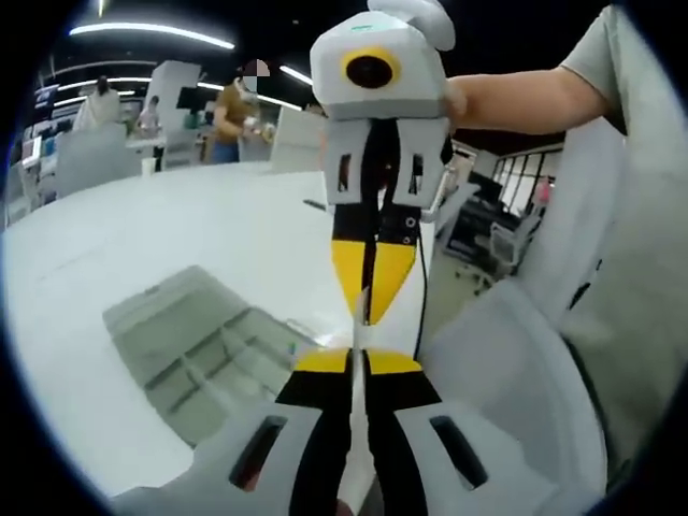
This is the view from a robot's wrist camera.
pixel (x=197, y=278) z-depth: 252 mm
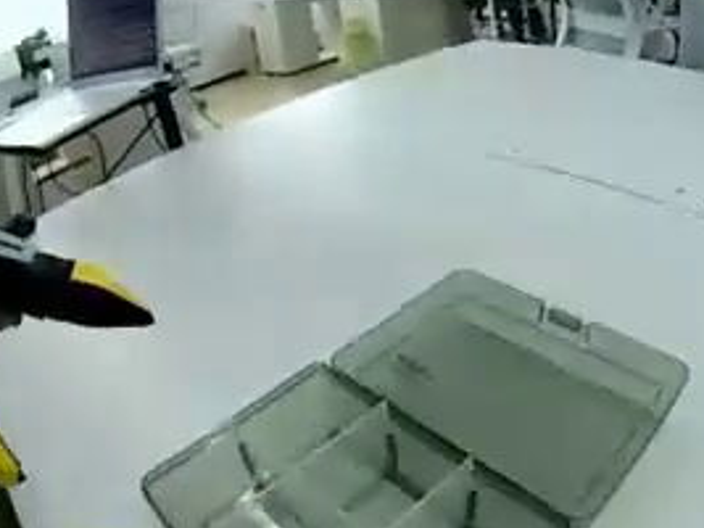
the box at (x=420, y=473) z-depth: 260 mm
